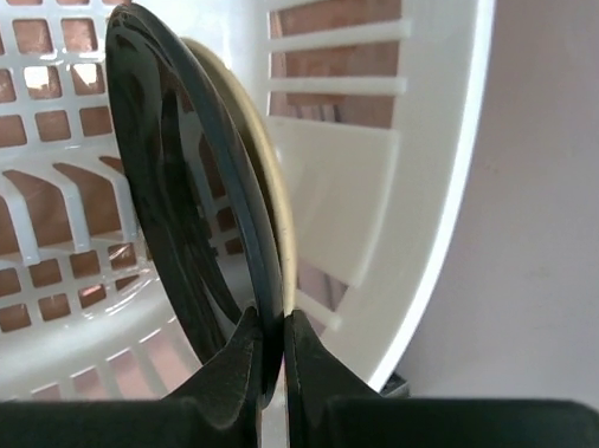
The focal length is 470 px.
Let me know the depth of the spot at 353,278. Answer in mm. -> 234 mm
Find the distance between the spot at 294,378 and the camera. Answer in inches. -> 3.5 in
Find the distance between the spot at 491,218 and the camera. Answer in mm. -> 297 mm
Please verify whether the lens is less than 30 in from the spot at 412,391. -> yep
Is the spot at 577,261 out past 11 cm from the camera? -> yep
